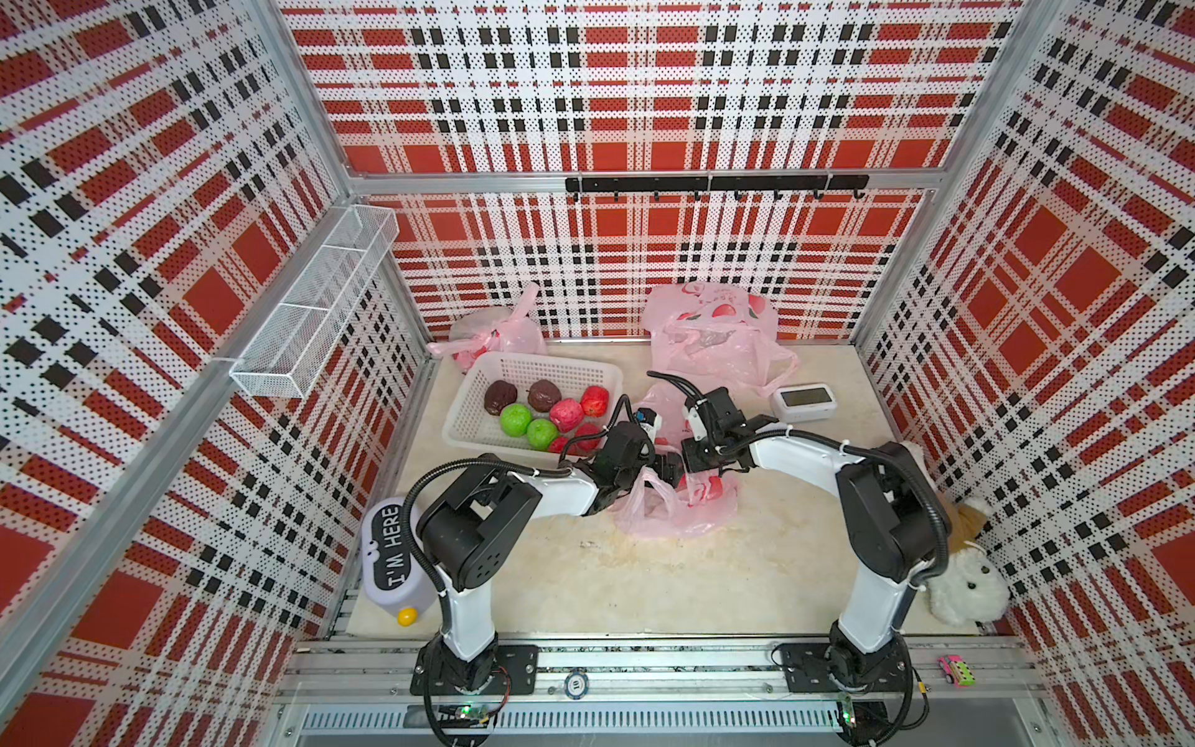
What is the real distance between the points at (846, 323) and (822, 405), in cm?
31.6
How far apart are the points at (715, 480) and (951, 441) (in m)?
0.490
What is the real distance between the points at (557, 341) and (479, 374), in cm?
29.1
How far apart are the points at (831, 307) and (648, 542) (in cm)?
78.1
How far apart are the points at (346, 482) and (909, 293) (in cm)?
131.0
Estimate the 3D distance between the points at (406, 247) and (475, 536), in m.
0.806
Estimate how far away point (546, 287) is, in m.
1.161
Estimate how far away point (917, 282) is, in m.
1.037
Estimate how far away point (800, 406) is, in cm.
103.7
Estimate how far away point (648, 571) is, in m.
0.857
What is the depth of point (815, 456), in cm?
57.7
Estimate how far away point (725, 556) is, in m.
0.871
